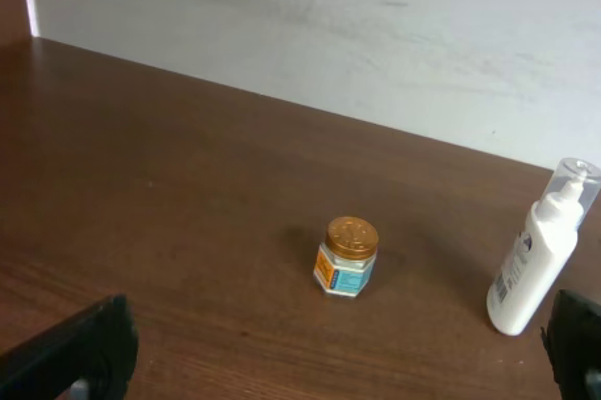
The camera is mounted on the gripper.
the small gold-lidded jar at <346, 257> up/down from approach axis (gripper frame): Down by 0.120 meters.
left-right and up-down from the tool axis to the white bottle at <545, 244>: Right by 0.131 meters, down by 0.099 meters.
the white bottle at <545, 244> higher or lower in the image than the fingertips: Higher.
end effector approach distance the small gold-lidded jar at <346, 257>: 0.172 meters.
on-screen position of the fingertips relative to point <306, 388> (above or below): Above.
